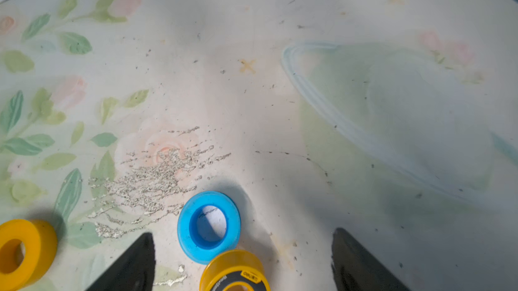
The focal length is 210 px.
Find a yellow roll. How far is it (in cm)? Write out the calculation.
Location: (233, 278)
Edges: (202, 274), (264, 274)
Span in pixels = 264 - 202 = 62 px
Actual span ≈ 4.9 cm
Distance from the camera = focal length * actual span / span in pixels = 210 * 4.9 / 62 = 16.6 cm
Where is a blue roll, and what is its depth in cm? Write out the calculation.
Location: (200, 250)
Edges: (179, 241), (237, 208)
Span in pixels = sqrt((237 - 179)^2 + (241 - 208)^2) = 67 px
Actual span ≈ 5.6 cm
Distance from the camera = focal length * actual span / span in pixels = 210 * 5.6 / 67 = 17.6 cm
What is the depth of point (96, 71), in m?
0.266
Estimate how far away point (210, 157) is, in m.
0.227
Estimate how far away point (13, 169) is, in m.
0.228
